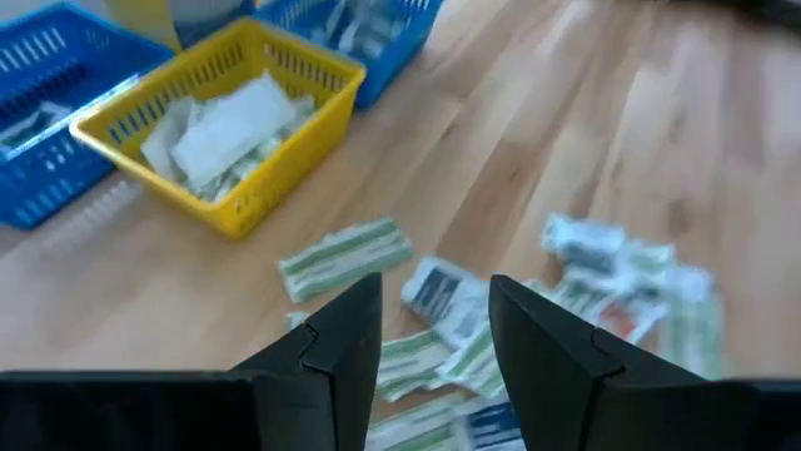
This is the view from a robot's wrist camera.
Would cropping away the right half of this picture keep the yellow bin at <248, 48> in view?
yes
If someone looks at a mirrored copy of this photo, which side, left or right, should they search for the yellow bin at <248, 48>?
right
